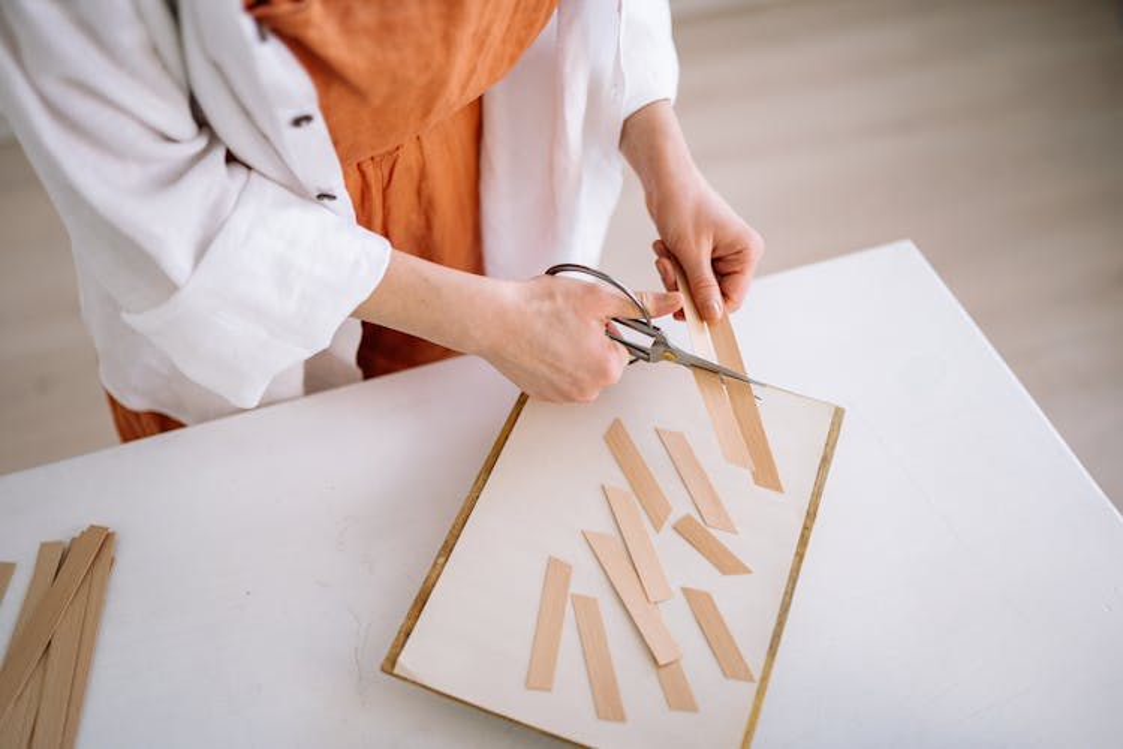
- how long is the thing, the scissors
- 16.0 centimeters
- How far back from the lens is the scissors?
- 66.7 centimeters
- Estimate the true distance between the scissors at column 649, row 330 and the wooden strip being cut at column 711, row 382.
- 5.6 centimeters
